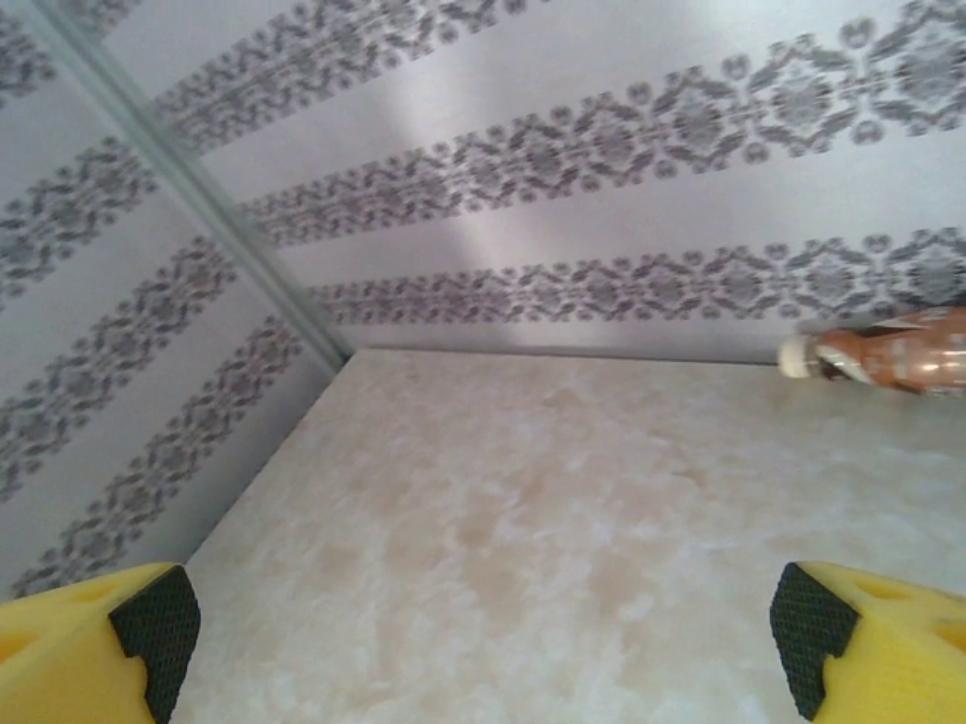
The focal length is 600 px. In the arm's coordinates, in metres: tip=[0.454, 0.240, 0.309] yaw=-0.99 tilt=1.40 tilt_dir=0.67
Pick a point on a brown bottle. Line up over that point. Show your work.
Brown bottle: at (891, 356)
Going straight down, the gripper lands: below the image
Offset right in the image ≈ 0.169 m
Offset up in the image ≈ 0.249 m
Image right, in the arm's axes = (cos(yaw), sin(yaw)) = (cos(-0.99), sin(-0.99)) = (0.549, -0.836)
Image up, in the arm's axes = (-sin(yaw), cos(yaw)) = (0.836, 0.549)
Move = offset right × image right + offset up × image up = 0.169 × (0.549, -0.836) + 0.249 × (0.836, 0.549) = (0.301, -0.005) m
Target = tip + move = (0.454, 0.240) + (0.301, -0.005) = (0.755, 0.235) m
Distance to move = √(0.301² + (-0.005)²) = 0.301 m
Lined up before moving (within 0.02 m)? 0.301 ≥ 0.02, so no
